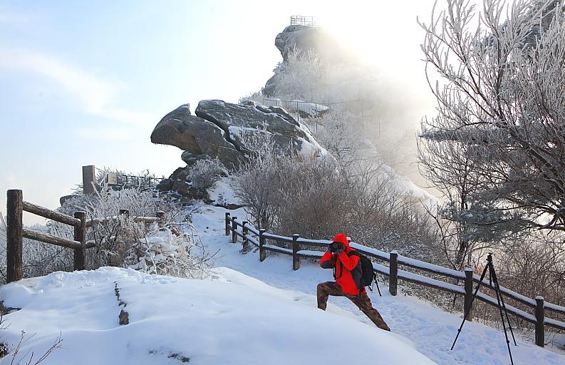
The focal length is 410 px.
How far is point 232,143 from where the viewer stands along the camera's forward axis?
2983 centimetres

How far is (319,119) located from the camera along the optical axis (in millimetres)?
46469

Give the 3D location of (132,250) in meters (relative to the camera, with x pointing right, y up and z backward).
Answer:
(-2.68, -1.22, -7.41)

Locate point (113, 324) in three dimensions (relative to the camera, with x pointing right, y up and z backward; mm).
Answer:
(-1619, -1363, -3961)

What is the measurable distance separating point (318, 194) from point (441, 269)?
580 centimetres

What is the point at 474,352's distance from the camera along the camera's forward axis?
639 cm

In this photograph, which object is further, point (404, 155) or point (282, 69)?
point (282, 69)

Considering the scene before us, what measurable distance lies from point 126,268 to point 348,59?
71771mm

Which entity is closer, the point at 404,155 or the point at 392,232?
the point at 392,232

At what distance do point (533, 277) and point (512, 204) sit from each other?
3336 millimetres

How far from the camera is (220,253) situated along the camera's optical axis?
16.2 m

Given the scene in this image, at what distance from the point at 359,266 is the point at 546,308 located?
16.1 ft

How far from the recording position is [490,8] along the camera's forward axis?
798 cm

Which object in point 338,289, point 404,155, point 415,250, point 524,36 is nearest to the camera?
point 338,289

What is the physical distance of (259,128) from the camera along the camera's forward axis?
30625mm

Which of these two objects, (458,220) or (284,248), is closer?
(458,220)

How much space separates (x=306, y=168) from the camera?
18.6 metres

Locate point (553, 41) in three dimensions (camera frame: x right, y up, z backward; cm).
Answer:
(515, 267, -784)

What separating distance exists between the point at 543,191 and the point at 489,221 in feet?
5.90

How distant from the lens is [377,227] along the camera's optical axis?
13.0 m

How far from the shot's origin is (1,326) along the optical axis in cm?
407

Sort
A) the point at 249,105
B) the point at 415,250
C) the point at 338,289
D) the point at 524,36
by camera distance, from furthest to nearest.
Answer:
the point at 249,105, the point at 415,250, the point at 524,36, the point at 338,289

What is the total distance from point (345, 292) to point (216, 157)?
23.8 meters
